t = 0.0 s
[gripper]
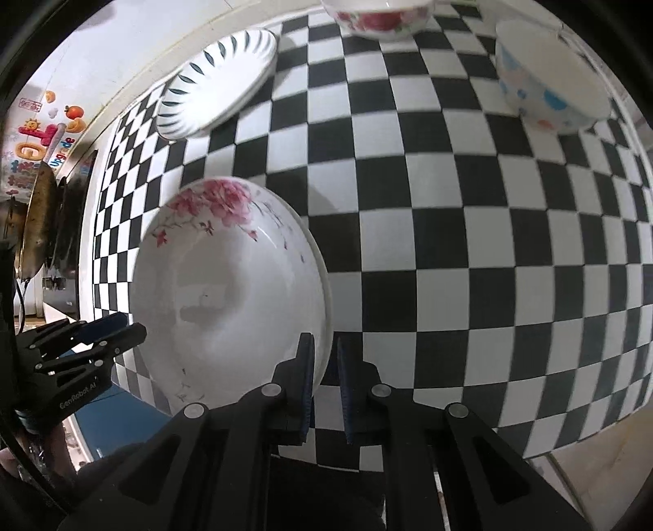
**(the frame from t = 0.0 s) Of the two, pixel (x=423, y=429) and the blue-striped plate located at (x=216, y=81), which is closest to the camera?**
Pixel (x=423, y=429)

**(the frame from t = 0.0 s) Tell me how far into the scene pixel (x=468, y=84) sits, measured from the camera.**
5.9 in

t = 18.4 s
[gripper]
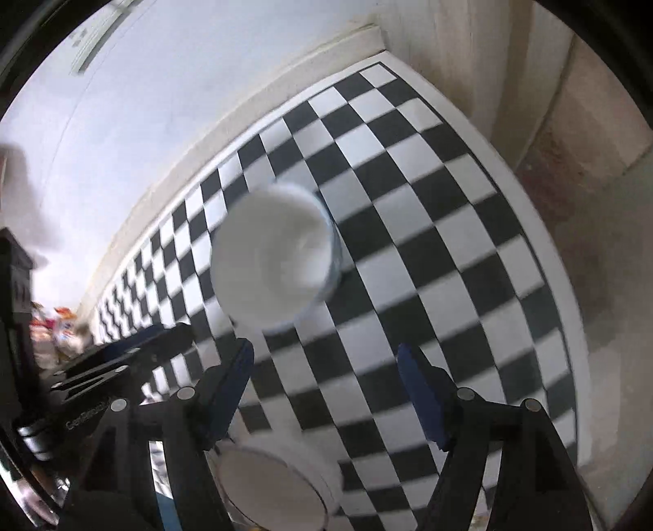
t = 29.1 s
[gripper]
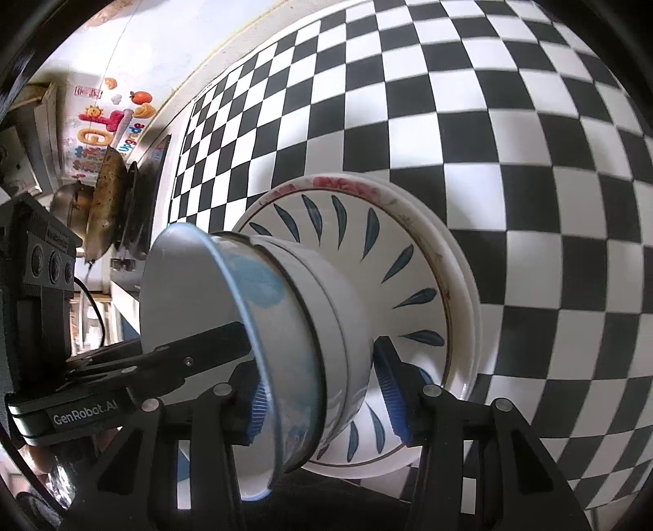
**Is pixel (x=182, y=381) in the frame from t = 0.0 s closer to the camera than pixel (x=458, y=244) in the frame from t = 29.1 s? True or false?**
False

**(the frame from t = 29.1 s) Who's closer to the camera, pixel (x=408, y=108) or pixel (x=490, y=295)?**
Pixel (x=490, y=295)

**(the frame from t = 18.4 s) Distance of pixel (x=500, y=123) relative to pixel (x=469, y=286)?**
8.9 in

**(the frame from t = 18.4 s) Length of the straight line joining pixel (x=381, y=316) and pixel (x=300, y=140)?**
8.2 in

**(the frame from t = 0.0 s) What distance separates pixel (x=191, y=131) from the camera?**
8.8 in

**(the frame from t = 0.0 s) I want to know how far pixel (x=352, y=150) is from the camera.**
7.2 in

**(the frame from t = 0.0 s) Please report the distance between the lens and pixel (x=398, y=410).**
2.6 in

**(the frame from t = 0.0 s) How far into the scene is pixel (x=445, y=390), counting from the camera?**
6.3 in

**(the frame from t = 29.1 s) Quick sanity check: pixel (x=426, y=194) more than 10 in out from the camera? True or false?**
False

